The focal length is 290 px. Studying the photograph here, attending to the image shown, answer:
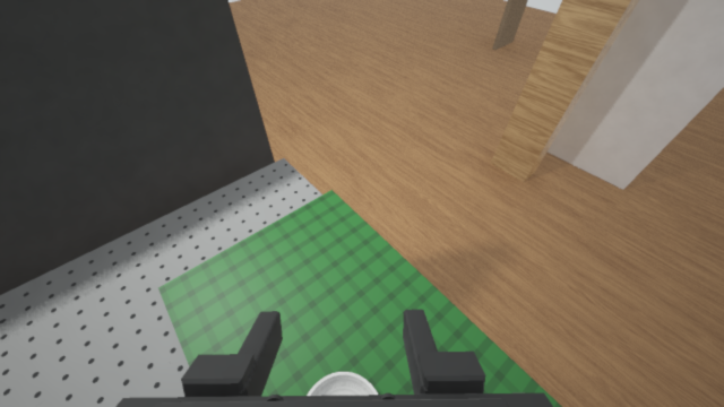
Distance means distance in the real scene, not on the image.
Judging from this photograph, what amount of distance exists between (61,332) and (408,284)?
0.456m

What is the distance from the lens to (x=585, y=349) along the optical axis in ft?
3.446

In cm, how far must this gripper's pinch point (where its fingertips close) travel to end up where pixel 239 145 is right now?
56.8

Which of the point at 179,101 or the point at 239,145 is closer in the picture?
the point at 179,101

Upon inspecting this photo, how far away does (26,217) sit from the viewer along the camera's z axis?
44.4 centimetres

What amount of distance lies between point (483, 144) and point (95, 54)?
1850mm

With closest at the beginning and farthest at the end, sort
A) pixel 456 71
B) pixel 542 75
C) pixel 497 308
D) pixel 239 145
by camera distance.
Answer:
pixel 239 145 < pixel 497 308 < pixel 542 75 < pixel 456 71

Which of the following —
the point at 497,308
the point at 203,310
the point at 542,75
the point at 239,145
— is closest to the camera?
the point at 203,310

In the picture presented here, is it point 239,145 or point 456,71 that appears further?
point 456,71

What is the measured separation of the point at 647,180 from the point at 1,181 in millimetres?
2439

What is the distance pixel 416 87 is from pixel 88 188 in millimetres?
2241

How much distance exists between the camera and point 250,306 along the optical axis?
39.3cm

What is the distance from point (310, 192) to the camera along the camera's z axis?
53.6cm

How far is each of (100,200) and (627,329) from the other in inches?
64.66

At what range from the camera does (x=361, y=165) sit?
1705 millimetres

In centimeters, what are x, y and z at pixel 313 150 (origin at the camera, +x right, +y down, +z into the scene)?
(-29.7, -32.5, 179.3)

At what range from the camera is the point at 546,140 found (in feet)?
4.621

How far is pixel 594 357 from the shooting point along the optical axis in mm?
1033

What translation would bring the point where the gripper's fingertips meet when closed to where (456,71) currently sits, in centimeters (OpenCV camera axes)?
(82.6, -119.6, 237.7)

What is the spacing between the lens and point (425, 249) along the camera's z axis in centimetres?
132.8

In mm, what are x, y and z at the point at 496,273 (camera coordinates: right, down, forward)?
(577, 299, 1251)

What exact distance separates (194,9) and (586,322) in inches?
59.13

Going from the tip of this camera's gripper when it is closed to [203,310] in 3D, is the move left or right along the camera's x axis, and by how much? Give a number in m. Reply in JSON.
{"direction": "left", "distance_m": 0.204}

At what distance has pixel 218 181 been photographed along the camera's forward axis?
2.072 feet

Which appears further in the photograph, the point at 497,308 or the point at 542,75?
the point at 542,75

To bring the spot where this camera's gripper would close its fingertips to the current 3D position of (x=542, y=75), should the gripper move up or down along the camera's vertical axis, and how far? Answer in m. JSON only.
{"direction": "up", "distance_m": 0.624}

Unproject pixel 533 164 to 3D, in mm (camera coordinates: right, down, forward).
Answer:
(897, -204, 1521)
